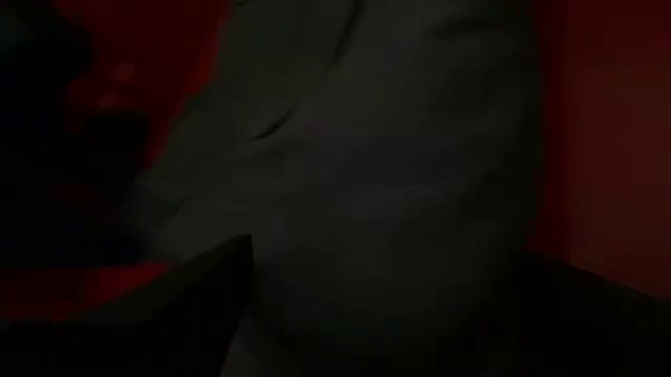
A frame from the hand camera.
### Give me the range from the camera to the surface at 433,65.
4.3 in

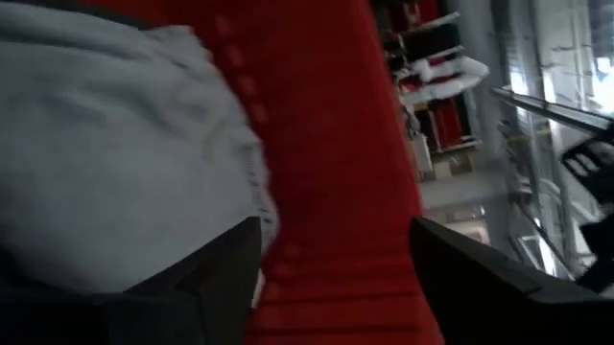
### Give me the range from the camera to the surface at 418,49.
143.1 in

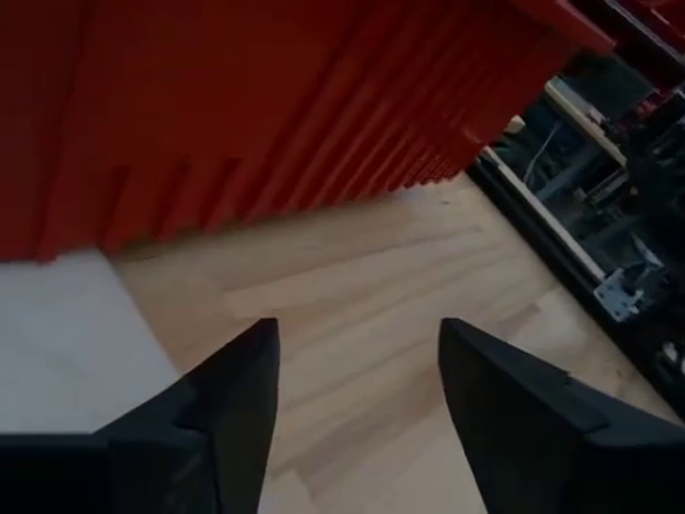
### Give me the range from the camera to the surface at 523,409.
2.8 in

